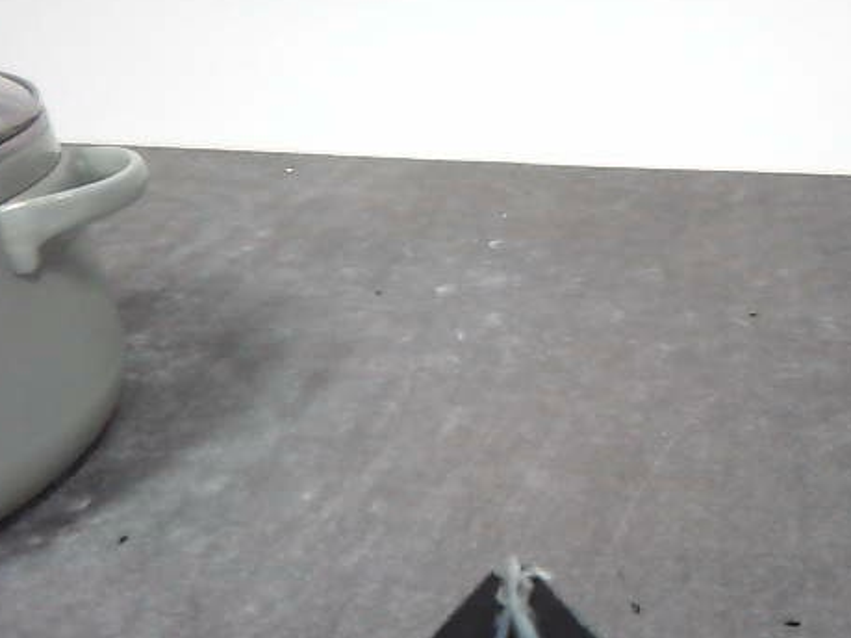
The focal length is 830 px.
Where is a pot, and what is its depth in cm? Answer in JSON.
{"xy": [17, 368], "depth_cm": 29.6}
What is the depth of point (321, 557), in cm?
31.2
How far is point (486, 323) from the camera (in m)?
0.477
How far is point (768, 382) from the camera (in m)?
0.417
